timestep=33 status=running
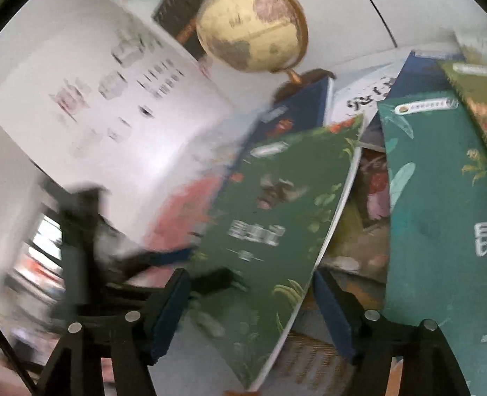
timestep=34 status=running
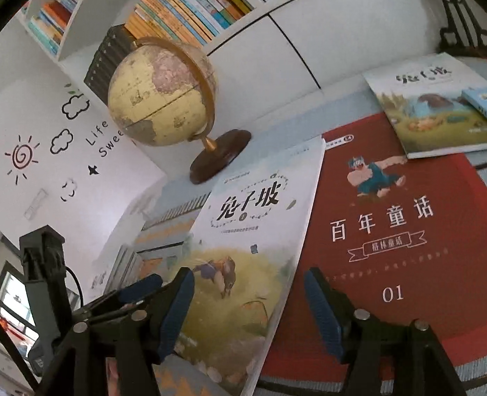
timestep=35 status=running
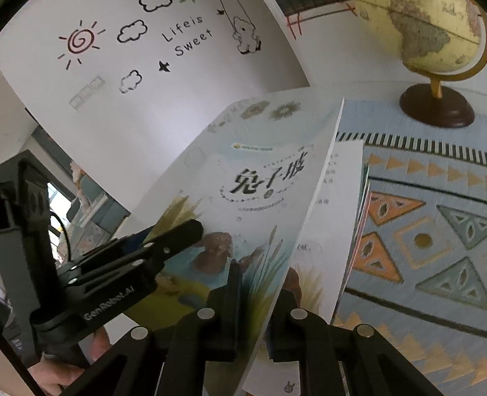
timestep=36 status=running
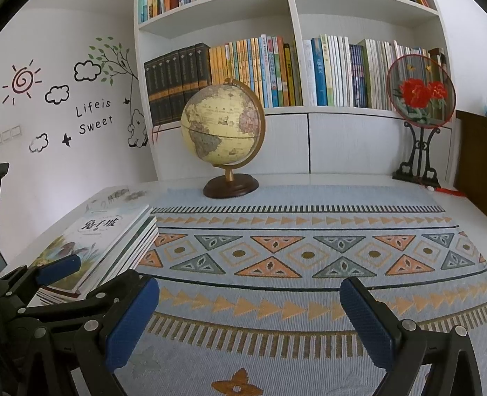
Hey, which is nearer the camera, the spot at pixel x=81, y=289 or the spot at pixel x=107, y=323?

It looks like the spot at pixel x=107, y=323 is nearer.

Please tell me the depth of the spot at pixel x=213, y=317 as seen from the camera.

Maybe 211 mm.

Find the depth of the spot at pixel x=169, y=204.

Its depth is about 510 mm.

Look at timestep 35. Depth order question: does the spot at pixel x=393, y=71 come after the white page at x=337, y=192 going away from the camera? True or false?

true

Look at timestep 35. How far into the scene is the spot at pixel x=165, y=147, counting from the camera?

1397 mm from the camera.

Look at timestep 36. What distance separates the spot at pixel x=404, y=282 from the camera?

Somewhere near 202 mm.

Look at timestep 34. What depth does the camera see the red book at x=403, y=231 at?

Its depth is about 100 mm.

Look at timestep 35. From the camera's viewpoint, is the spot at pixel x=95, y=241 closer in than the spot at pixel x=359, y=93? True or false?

false

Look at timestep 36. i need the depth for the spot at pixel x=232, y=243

Its depth is about 338 mm.

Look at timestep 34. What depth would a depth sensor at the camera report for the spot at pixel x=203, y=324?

It's roughly 147 mm from the lens.

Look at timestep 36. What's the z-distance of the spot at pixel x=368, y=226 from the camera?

Around 327 mm.

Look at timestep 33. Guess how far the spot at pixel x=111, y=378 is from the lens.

140 mm or so.

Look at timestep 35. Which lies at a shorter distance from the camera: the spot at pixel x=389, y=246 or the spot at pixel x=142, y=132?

I'd say the spot at pixel x=389, y=246.

